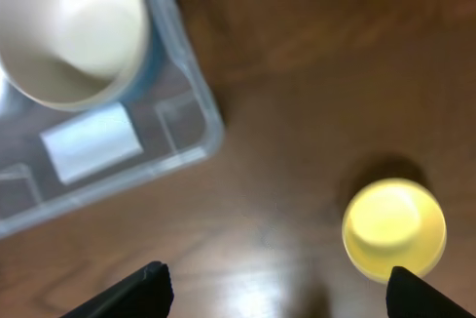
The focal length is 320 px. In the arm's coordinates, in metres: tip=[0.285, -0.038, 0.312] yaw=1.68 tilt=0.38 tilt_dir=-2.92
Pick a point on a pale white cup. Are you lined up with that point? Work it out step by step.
Pale white cup: at (73, 43)
Spot straight below the gripper: (286, 188)
Error right in the image ~ -0.256 m
Error up in the image ~ 0.175 m
Image right, in the arm's axes = (cos(yaw), sin(yaw)) = (cos(1.68), sin(1.68)) = (-0.109, 0.994)
Image up, in the arm's axes = (-sin(yaw), cos(yaw)) = (-0.994, -0.109)
Move = error right * image right + error up * image up = -0.256 * (-0.109, 0.994) + 0.175 * (-0.994, -0.109) = (-0.146, -0.274) m
Target = tip + move = (0.285, -0.038) + (-0.146, -0.274) = (0.139, -0.312) m
Distance to move = sqrt((-0.146)**2 + (-0.274)**2) = 0.310 m
Lined up (within 0.02 m)? 0.310 >= 0.02, so no
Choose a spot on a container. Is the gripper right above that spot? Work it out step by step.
Container: at (146, 137)
Spot straight below the gripper: (286, 188)
Error right in the image ~ -0.186 m
Error up in the image ~ 0.066 m
Image right, in the arm's axes = (cos(yaw), sin(yaw)) = (cos(1.68), sin(1.68)) = (-0.109, 0.994)
Image up, in the arm's axes = (-sin(yaw), cos(yaw)) = (-0.994, -0.109)
Move = error right * image right + error up * image up = -0.186 * (-0.109, 0.994) + 0.066 * (-0.994, -0.109) = (-0.045, -0.192) m
Target = tip + move = (0.285, -0.038) + (-0.045, -0.192) = (0.240, -0.230) m
Distance to move = sqrt((-0.045)**2 + (-0.192)**2) = 0.197 m
Lined up (within 0.02 m)? 0.197 >= 0.02, so no
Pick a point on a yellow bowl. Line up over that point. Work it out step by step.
Yellow bowl: at (392, 220)
Spot straight below the gripper: (286, 188)
Error right in the image ~ 0.138 m
Error up in the image ~ -0.041 m
Image right, in the arm's axes = (cos(yaw), sin(yaw)) = (cos(1.68), sin(1.68)) = (-0.109, 0.994)
Image up, in the arm's axes = (-sin(yaw), cos(yaw)) = (-0.994, -0.109)
Move = error right * image right + error up * image up = 0.138 * (-0.109, 0.994) + (-0.041) * (-0.994, -0.109) = (0.026, 0.142) m
Target = tip + move = (0.285, -0.038) + (0.026, 0.142) = (0.311, 0.104) m
Distance to move = sqrt(0.026**2 + 0.142**2) = 0.144 m
Lined up already (within 0.02 m)? 0.144 >= 0.02, so no
